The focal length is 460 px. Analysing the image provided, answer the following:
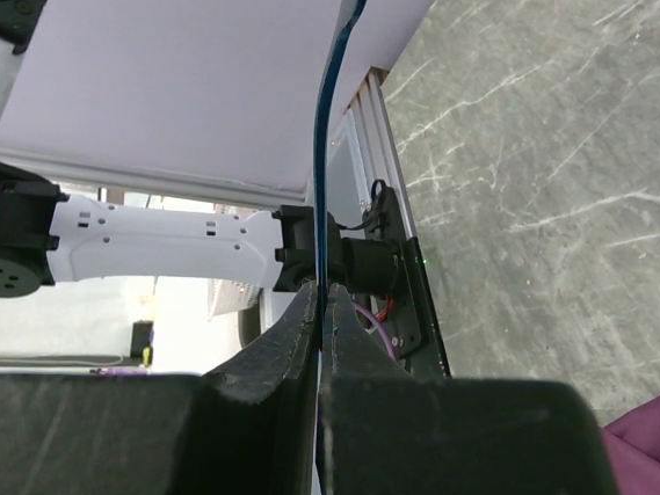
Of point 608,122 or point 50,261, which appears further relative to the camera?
point 50,261

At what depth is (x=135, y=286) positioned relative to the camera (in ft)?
8.506

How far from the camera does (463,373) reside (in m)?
0.408

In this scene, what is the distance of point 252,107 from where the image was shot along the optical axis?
67.2 cm

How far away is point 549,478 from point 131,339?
9.006 feet

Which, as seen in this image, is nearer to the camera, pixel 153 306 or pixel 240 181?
pixel 240 181

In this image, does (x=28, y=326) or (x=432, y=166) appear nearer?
(x=432, y=166)

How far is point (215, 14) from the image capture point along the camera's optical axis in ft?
1.770

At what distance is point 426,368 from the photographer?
455 millimetres

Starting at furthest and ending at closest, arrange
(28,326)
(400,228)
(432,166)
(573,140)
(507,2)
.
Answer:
(28,326), (400,228), (432,166), (507,2), (573,140)

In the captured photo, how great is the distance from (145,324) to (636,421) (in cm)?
259.0

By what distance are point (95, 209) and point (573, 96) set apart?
0.396 metres

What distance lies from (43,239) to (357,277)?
0.941 ft

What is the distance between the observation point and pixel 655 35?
0.276 meters

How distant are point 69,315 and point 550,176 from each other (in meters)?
2.617

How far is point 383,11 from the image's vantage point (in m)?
0.557

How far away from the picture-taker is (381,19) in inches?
22.32

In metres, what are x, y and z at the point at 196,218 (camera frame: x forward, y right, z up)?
(0.426, -0.124, 0.027)

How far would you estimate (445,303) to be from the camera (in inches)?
17.37

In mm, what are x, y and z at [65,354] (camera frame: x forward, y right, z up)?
(2361, -1354, -546)

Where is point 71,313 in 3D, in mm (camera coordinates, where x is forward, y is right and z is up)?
(2426, -1363, -348)

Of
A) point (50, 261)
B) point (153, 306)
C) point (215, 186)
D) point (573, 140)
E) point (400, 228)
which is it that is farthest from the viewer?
point (153, 306)

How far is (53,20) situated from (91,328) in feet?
7.398
